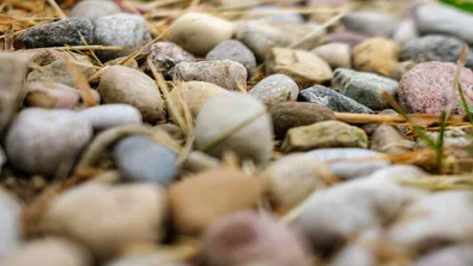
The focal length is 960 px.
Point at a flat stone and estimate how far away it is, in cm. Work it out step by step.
Position in the image: (365, 88)
Edge pixels: (334, 78), (395, 97)
Size in the image = √((395 − 334)² + (97 − 78)²) = 64 px
Real size ≈ 3.2 cm
Distance = focal length × real size ÷ size in the image = 960 × 3.2 ÷ 64 = 48.0 cm
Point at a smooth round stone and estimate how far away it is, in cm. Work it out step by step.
Position in the image: (47, 140)
Edge pixels: (5, 149), (91, 131)
Size in the image = √((91 − 5)² + (149 − 131)²) = 88 px
Real size ≈ 3.6 cm
Distance = focal length × real size ÷ size in the image = 960 × 3.6 ÷ 88 = 39.3 cm
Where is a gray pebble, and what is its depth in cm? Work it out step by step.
Position in the image: (145, 161)
Edge pixels: (113, 150), (176, 170)
Size in the image = √((176 − 113)² + (170 − 150)²) = 66 px
Real size ≈ 2.7 cm
Distance = focal length × real size ÷ size in the image = 960 × 2.7 ÷ 66 = 39.3 cm
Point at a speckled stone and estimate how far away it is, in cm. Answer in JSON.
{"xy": [437, 89], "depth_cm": 47.6}
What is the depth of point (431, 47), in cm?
54.2
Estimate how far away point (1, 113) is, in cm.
38.9
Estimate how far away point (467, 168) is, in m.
0.42
